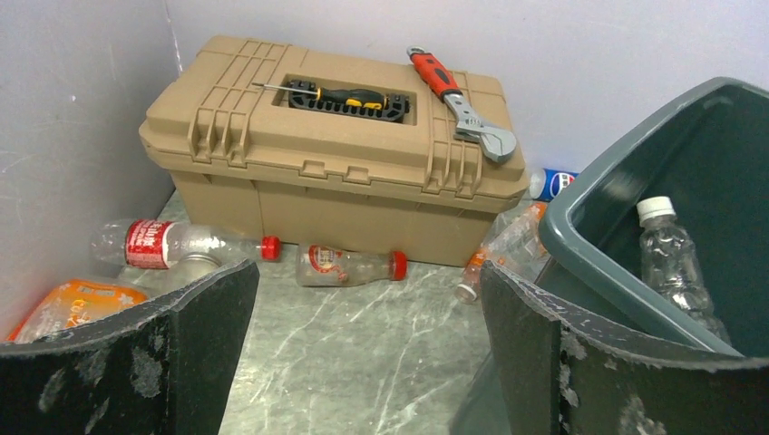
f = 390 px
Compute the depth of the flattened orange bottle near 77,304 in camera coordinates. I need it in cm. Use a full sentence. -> The camera is separated from the flattened orange bottle near 77,304 by 40.8 cm.
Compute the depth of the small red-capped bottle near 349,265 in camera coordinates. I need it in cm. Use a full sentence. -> The camera is separated from the small red-capped bottle near 349,265 by 52.0 cm.
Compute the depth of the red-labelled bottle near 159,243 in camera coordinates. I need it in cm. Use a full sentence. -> The camera is separated from the red-labelled bottle near 159,243 by 49.2 cm.
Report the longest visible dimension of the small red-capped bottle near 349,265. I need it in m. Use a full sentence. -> The estimate for the length of the small red-capped bottle near 349,265 is 0.149 m.
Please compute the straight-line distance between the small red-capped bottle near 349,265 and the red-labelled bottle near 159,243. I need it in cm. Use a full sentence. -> In the real scene, the small red-capped bottle near 349,265 and the red-labelled bottle near 159,243 are separated by 24.3 cm, point to point.
